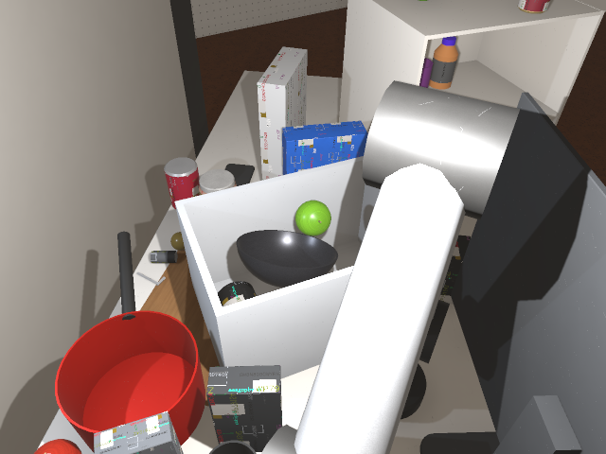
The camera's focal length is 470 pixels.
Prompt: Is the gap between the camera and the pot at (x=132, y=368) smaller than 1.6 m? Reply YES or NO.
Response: YES.

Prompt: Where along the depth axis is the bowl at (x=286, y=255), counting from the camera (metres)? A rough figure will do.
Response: 0.87 m.

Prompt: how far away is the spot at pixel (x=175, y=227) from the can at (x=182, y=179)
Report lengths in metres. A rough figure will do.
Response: 0.11 m.

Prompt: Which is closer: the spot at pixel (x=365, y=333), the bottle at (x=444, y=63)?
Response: The spot at pixel (x=365, y=333).

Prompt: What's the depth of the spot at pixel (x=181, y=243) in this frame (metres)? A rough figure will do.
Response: 1.00 m.

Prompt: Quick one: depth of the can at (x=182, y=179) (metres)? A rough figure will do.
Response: 1.05 m.

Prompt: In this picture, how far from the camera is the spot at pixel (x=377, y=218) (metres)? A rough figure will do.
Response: 0.36 m.

